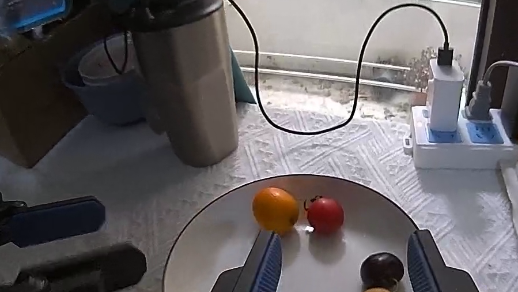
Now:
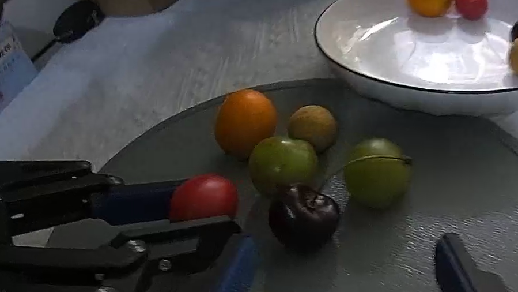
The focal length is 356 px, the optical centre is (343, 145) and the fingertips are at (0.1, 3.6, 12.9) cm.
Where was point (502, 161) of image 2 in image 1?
out of view
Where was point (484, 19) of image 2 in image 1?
[339, 235]
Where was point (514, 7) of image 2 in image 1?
[372, 220]
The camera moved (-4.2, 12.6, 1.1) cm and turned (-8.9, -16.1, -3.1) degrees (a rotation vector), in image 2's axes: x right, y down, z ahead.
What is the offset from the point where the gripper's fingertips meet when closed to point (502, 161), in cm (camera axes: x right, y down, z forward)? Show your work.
Match in image 1: out of view, so can't triangulate
Depth ≈ 16.4 cm
Right of the camera ≈ 7.9 cm
Down from the camera ≈ 0.8 cm
Offset = (right, down, depth) - fingertips = (7.9, 0.8, 16.4) - (0.1, 3.6, 12.9) = (7.8, -2.8, 3.5) cm
Would the fingertips close on that exact spot? no
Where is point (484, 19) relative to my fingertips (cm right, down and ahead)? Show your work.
Match in image 1: (339, 235)
Lens distortion: too large to triangulate
Depth ≈ 25.2 cm
Right of the camera ≈ 11.1 cm
Down from the camera ≈ -9.9 cm
Offset = (right, down, depth) - fingertips = (11.1, -9.9, 25.2) - (0.1, 3.6, 12.9) = (11.0, -13.5, 12.3) cm
Would the fingertips close on that exact spot? no
